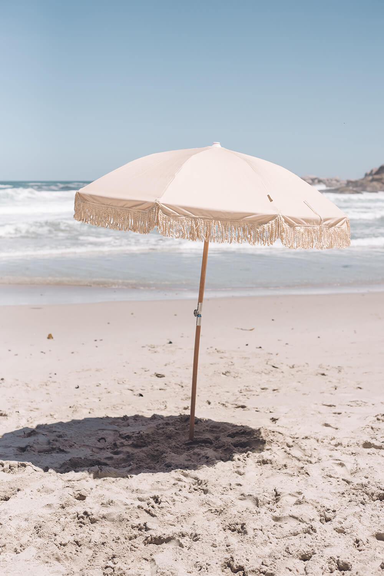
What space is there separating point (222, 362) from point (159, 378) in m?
0.97

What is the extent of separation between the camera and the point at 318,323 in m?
8.34

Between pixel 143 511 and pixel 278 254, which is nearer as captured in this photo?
pixel 143 511

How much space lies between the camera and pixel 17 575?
2.65 meters

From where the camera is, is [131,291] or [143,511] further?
[131,291]

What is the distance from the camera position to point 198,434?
439 cm

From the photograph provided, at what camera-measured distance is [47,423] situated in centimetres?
454

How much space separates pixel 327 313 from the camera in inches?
352

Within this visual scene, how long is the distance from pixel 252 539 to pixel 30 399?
9.53ft

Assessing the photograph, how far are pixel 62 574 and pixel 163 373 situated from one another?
3260 millimetres

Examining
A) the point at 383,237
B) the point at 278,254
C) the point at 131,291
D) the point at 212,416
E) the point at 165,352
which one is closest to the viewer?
the point at 212,416

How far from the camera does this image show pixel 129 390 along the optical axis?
17.7 ft

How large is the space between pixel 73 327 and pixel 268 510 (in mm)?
5170

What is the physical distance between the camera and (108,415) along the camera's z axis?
482 cm

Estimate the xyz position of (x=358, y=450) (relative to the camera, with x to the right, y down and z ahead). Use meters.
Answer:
(1.37, 1.34, 4.05)

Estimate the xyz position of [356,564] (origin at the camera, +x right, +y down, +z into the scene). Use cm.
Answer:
(93, 156, 277)

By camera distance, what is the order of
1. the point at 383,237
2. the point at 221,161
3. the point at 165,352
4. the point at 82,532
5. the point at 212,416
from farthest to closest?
the point at 383,237 → the point at 165,352 → the point at 212,416 → the point at 221,161 → the point at 82,532

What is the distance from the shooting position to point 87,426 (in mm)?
4543

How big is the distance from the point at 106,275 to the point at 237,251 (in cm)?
625

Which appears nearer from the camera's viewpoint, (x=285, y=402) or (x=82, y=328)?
(x=285, y=402)

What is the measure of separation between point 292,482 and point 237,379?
87.4 inches

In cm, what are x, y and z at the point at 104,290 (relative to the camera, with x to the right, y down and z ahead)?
(-191, 6, 1077)

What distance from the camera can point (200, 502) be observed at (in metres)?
3.34
